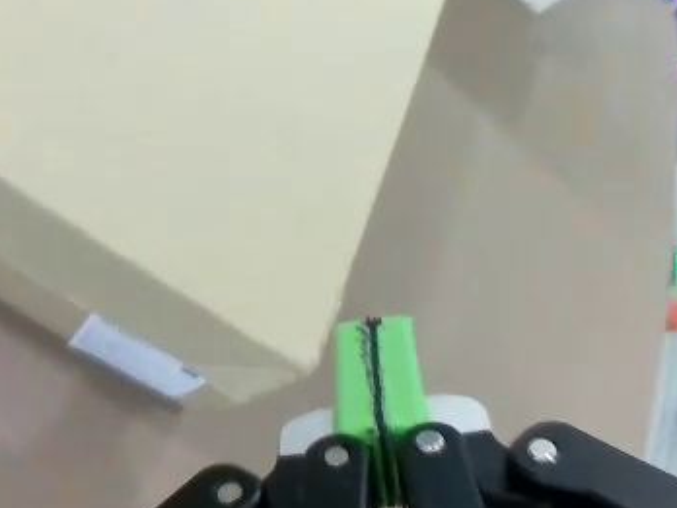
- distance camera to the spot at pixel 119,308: 22.6 centimeters
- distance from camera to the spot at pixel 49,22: 21.0 centimeters
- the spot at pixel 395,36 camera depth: 30.5 centimeters
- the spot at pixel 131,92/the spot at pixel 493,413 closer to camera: the spot at pixel 131,92
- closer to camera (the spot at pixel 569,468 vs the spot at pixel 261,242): the spot at pixel 569,468
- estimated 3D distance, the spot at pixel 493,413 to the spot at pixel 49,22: 34.2 centimeters
